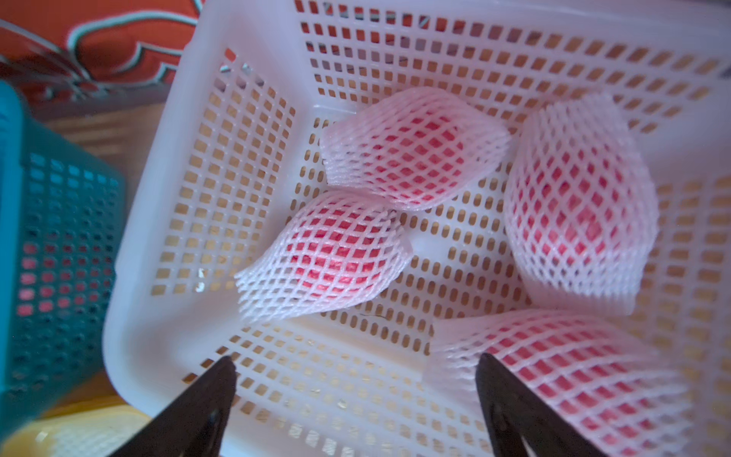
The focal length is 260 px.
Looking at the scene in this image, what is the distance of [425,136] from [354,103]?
0.102 m

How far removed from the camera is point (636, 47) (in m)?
0.129

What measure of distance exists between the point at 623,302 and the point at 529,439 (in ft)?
0.471

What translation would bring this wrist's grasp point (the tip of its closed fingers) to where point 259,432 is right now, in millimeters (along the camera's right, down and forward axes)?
(-57, 61, 51)

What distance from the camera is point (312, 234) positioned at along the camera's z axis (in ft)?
0.560

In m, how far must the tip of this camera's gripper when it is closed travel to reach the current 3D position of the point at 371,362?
0.130

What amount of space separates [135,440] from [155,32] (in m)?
0.327

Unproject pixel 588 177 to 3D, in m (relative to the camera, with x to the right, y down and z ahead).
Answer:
(0.130, -0.024, 0.144)

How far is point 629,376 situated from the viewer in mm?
131

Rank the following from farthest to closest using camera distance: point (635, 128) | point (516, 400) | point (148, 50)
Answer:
point (148, 50)
point (635, 128)
point (516, 400)

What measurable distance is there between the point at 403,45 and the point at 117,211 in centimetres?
32.0

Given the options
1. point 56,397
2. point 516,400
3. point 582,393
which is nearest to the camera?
point 516,400

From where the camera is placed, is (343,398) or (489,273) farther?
(489,273)

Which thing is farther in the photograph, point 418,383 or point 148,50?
point 148,50

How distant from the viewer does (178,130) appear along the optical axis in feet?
0.531

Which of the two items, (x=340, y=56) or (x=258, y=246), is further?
(x=258, y=246)

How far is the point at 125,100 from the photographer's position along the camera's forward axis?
1.022 ft

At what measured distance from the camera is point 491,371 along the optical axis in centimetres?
9.0

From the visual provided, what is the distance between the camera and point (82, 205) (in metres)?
0.237

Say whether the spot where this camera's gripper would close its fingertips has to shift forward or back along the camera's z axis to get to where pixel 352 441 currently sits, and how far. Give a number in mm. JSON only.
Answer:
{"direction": "forward", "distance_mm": 62}

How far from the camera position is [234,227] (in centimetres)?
20.8

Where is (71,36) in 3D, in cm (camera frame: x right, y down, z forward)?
(-27.8, -16.9, 24.8)

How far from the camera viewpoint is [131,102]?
309mm

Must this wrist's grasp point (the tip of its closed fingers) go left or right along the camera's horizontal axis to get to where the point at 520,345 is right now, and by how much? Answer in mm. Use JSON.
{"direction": "right", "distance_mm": 97}

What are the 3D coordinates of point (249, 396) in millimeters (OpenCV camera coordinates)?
(-68, 101, 161)

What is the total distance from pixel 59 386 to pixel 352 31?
13.77 inches

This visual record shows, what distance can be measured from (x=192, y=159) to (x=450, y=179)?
0.172 meters
